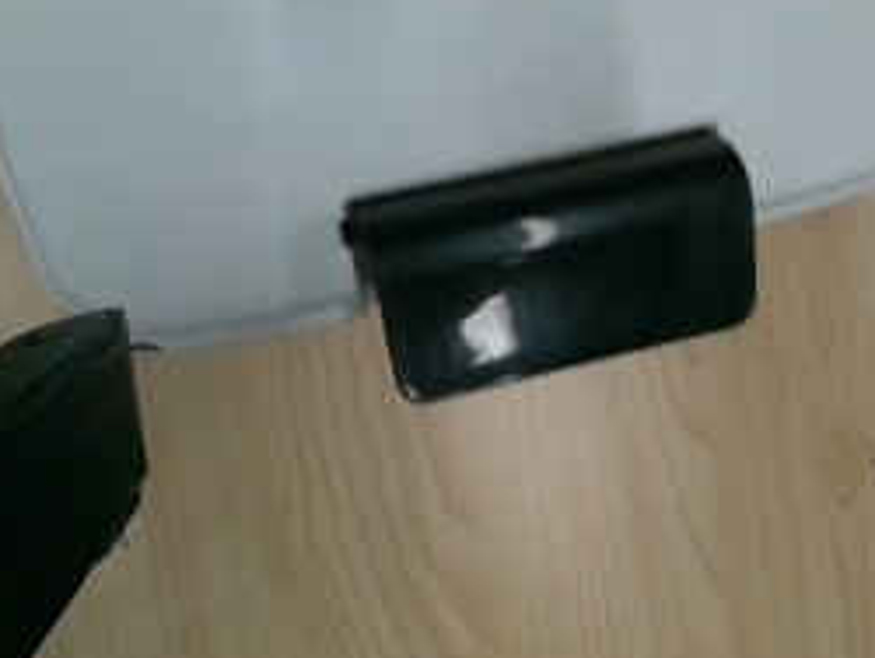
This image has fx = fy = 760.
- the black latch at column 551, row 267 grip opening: 36mm.
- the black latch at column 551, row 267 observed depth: 127mm.
